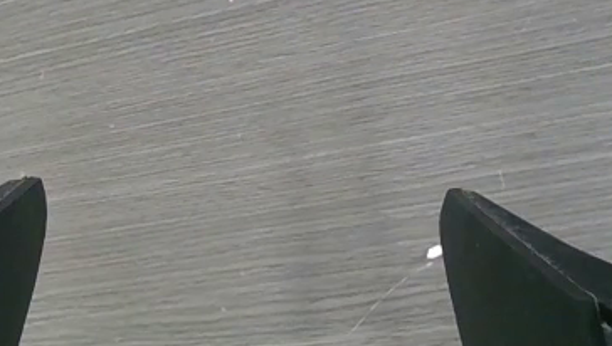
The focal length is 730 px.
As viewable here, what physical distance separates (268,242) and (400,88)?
97 mm

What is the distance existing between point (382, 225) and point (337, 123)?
53 mm

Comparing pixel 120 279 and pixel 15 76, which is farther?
pixel 15 76

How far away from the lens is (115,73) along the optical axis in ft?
1.240

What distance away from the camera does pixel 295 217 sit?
349 millimetres

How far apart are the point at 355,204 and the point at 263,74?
0.262 ft

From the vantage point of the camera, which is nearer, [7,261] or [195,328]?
[7,261]

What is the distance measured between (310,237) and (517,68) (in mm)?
124

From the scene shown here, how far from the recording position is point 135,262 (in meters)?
0.360

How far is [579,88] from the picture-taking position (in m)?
0.335

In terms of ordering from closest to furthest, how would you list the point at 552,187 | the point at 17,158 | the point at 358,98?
the point at 552,187 < the point at 358,98 < the point at 17,158

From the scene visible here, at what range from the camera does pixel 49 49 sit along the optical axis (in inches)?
15.25

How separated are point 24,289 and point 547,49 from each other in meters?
0.271

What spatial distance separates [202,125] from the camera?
36.5 cm

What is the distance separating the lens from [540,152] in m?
0.334

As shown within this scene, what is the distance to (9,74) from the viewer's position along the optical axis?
0.390m

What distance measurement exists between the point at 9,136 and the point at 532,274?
1.112 ft

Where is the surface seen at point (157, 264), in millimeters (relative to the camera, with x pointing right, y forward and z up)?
(-74, 357, -45)

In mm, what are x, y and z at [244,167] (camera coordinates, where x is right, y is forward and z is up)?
(-31, 357, 3)

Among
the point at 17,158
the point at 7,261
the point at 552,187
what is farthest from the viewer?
the point at 17,158

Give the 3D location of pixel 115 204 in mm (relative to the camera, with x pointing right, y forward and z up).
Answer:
(-98, 366, -16)

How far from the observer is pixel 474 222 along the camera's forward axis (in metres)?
0.132
